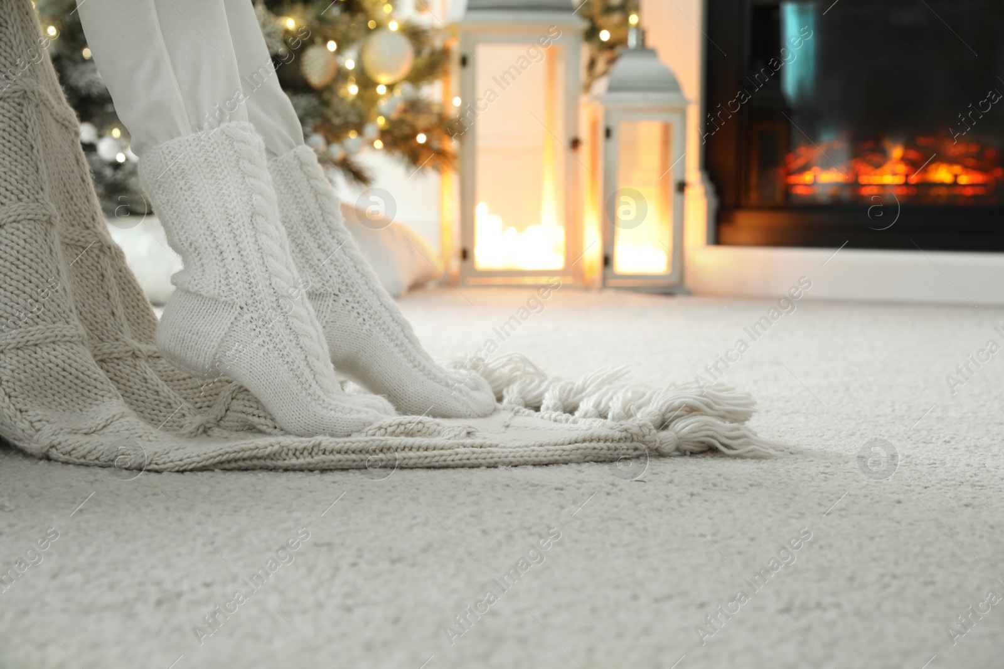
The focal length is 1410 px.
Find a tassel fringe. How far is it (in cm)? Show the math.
Position in the image: (632, 404)
Edge pixels: (448, 365), (776, 449)
Span in the image = sqrt((776 - 448)^2 + (449 - 365)^2) = 339 px
Real span ≈ 28.6 cm
Depth = focal length * real span / span in the image = 1410 * 28.6 / 339 = 119.0 cm
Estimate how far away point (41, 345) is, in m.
1.096
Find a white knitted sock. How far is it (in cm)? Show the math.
Position in the image: (242, 285)
Edge pixels: (179, 137), (311, 436)
Span in the image = sqrt((311 - 179)^2 + (436 - 137)^2) = 327 px
Real span ≈ 25.2 cm
Depth = focal length * real span / span in the image = 1410 * 25.2 / 327 = 108.7 cm
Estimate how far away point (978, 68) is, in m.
2.404
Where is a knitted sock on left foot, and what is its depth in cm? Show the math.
Position in the image: (364, 303)
Edge pixels: (269, 162), (442, 417)
Span in the image = sqrt((442 - 269)^2 + (417 - 162)^2) = 308 px
Real span ≈ 26.1 cm
Depth = focal length * real span / span in the image = 1410 * 26.1 / 308 = 119.5 cm
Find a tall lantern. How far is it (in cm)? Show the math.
Position in the image: (644, 172)
Edge pixels: (640, 29), (647, 290)
Span in the image = sqrt((647 - 640)^2 + (290 - 29)^2) = 261 px
Real span ≈ 44.8 cm
Depth = focal length * real span / span in the image = 1410 * 44.8 / 261 = 242.0 cm
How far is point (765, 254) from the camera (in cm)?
253.1
